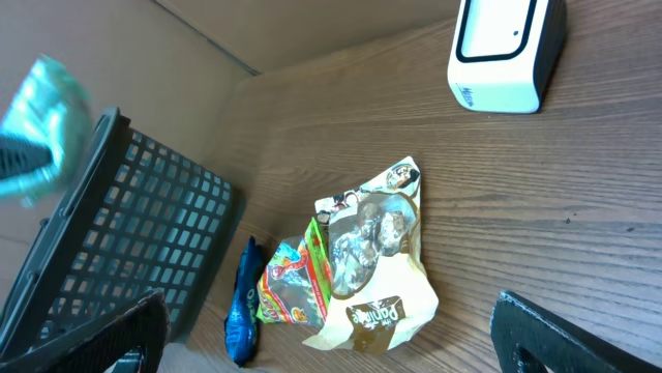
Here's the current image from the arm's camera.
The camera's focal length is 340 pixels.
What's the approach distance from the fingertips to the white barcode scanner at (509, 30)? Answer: 0.277 m
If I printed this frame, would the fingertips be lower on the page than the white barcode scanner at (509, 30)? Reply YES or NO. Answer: YES
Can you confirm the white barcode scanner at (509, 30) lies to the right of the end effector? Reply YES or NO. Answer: YES
